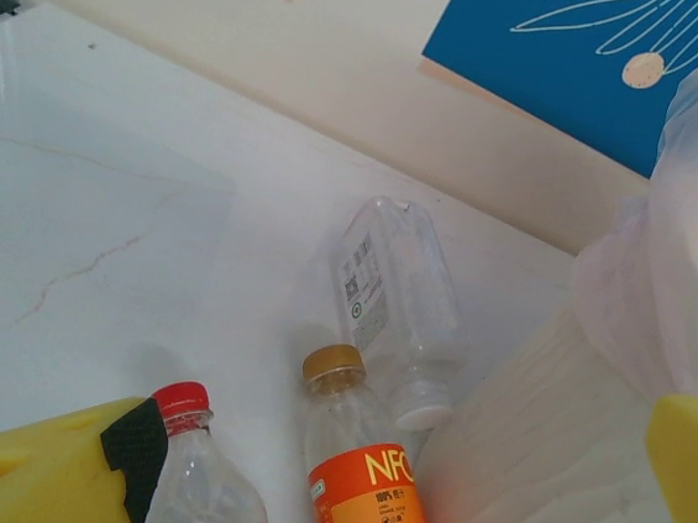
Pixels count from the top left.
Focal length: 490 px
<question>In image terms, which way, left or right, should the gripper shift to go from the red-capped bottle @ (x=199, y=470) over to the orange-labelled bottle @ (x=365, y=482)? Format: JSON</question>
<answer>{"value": "right"}</answer>
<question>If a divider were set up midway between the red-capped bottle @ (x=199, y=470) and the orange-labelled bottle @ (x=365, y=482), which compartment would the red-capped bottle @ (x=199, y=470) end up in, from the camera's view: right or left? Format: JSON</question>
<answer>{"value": "left"}</answer>
